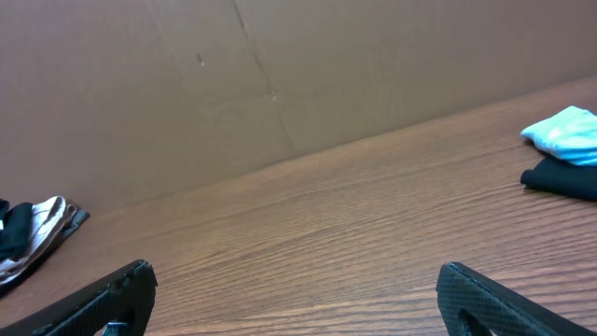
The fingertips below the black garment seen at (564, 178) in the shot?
Yes.
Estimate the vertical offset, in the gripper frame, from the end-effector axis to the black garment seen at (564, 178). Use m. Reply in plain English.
The gripper's vertical error to the black garment seen at (564, 178), expressed in its own frame, is 0.074 metres down.
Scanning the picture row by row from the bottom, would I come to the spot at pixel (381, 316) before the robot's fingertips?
Yes.
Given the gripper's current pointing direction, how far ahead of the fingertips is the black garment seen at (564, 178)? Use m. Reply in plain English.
To be level with the black garment seen at (564, 178), the gripper must still advance 0.217 metres.
